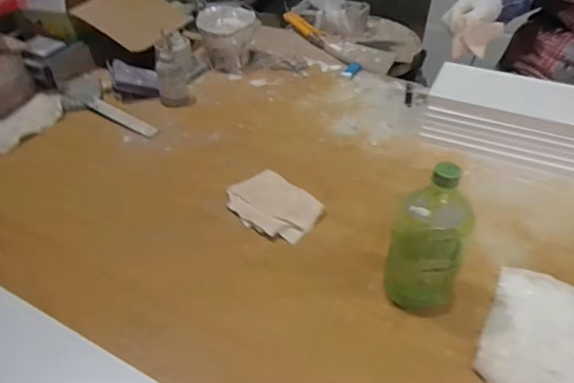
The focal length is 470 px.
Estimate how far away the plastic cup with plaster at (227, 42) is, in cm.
114.4
